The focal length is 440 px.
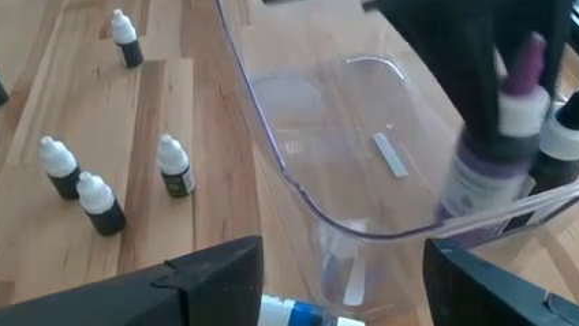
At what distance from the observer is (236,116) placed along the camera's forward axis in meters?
0.357

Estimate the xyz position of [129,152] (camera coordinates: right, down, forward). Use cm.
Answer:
(-11.7, -0.8, 32.9)

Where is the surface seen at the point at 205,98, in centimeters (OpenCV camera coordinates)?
(-6.8, -5.2, 37.0)

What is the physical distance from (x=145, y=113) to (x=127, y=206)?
0.091 metres

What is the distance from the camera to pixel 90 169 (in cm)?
31.8

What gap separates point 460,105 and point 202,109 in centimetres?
22.1

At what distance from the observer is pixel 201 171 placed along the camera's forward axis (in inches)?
12.51

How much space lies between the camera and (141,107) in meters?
0.363

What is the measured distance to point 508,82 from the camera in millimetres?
186

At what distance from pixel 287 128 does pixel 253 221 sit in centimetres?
9.0

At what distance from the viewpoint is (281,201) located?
0.985 feet

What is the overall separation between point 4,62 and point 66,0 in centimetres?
10.7

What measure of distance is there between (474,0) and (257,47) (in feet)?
0.911

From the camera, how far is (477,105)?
0.189 meters

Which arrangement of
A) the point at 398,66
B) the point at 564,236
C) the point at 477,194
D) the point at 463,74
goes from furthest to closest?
the point at 398,66 > the point at 564,236 > the point at 477,194 > the point at 463,74

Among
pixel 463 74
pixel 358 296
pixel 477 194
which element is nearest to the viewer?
pixel 463 74

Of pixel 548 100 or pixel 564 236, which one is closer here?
pixel 548 100

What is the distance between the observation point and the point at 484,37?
0.575 feet

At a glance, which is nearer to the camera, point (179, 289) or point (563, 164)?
point (179, 289)

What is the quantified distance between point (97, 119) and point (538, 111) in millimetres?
305

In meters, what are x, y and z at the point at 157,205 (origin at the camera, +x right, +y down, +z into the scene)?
(-0.087, 0.028, 0.298)

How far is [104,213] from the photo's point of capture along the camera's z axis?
26.7 centimetres

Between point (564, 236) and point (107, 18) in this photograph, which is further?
point (107, 18)
